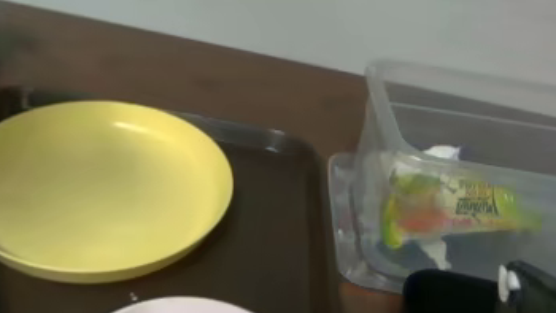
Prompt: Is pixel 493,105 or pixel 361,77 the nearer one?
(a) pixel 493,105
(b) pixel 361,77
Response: (a) pixel 493,105

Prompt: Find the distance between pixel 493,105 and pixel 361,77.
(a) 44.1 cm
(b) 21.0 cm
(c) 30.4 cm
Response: (b) 21.0 cm

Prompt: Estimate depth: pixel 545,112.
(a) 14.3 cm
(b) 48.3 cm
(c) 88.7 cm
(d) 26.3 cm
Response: (b) 48.3 cm

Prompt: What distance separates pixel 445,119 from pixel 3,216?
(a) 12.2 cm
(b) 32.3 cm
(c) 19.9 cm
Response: (b) 32.3 cm

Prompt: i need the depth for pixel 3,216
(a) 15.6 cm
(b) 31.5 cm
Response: (b) 31.5 cm

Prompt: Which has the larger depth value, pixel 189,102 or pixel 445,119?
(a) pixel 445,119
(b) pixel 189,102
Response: (b) pixel 189,102

